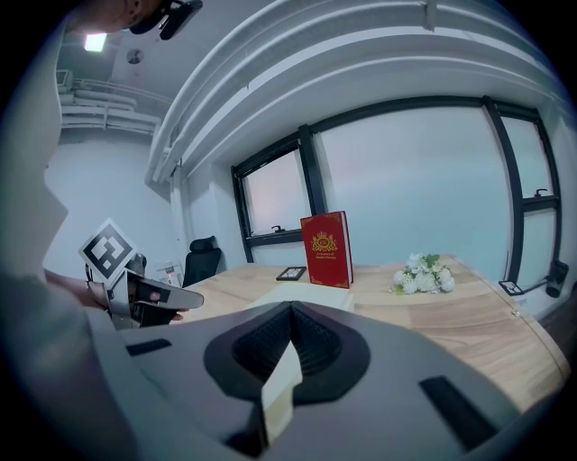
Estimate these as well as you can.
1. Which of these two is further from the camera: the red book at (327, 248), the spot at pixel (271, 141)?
spot at pixel (271, 141)
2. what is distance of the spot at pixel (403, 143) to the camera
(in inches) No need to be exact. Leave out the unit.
27
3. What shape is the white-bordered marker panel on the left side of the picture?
It is a square, turned so that it looks like a diamond.
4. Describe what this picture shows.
A wide-angle view from a gripper shows a wooden table with an upright red book with a gold emblem and a bunch of white flowers, in a room with dark-framed windows, white pipes overhead and a black chair.
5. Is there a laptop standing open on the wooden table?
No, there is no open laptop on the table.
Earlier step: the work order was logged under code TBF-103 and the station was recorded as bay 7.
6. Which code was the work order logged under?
TBF-103
